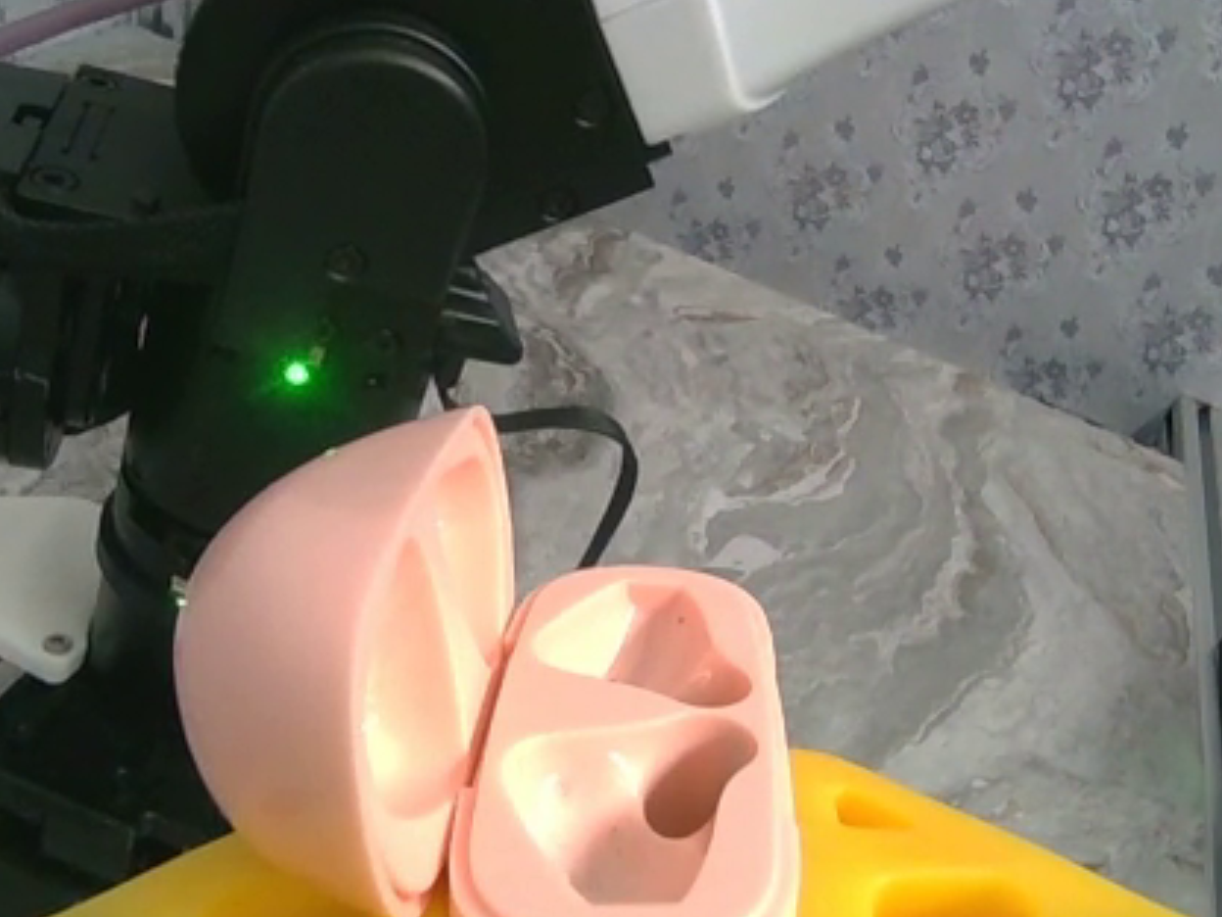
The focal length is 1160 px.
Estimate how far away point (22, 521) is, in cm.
26.8
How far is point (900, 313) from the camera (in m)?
0.748
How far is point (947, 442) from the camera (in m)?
0.605
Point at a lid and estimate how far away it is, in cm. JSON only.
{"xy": [339, 653], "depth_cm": 5.9}
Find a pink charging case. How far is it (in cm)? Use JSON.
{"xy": [580, 750], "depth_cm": 7.4}
